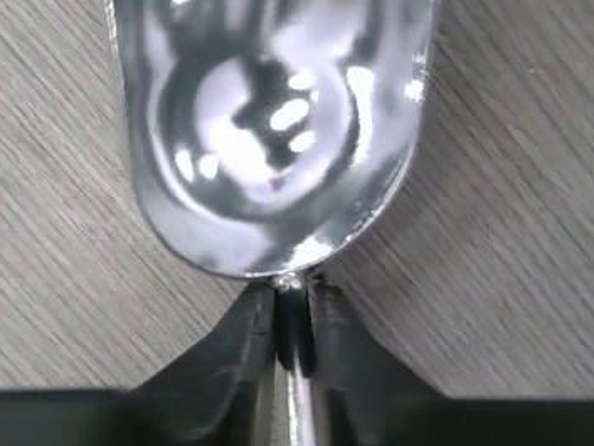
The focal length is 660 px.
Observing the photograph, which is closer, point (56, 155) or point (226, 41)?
point (226, 41)

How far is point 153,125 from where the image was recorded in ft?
0.428

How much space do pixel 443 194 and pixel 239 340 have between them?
0.245ft

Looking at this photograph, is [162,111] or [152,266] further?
[152,266]

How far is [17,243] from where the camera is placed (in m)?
0.162

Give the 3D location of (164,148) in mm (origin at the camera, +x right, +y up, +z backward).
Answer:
(-26, 15, -131)

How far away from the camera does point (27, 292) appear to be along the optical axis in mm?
164

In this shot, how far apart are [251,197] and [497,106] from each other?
0.215 ft

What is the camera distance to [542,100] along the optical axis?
0.509ft

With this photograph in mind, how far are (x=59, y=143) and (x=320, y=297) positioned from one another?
0.244 ft

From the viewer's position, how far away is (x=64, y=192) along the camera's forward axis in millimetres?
160

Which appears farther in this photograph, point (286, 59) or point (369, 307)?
point (369, 307)

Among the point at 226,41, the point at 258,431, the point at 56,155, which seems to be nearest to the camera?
the point at 258,431

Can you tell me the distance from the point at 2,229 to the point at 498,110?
0.404 feet

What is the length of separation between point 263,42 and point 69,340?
0.090 m

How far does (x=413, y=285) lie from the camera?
0.534 feet

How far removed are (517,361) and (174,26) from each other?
115mm

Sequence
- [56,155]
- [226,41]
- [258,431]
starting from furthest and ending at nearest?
[56,155], [226,41], [258,431]

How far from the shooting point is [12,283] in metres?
0.163

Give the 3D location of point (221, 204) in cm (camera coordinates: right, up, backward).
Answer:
(-1.5, 0.4, -13.1)

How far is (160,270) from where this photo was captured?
163 millimetres

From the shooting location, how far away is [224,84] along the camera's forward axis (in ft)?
0.423

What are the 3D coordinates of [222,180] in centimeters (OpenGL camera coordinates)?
(-1.5, 0.8, -13.1)
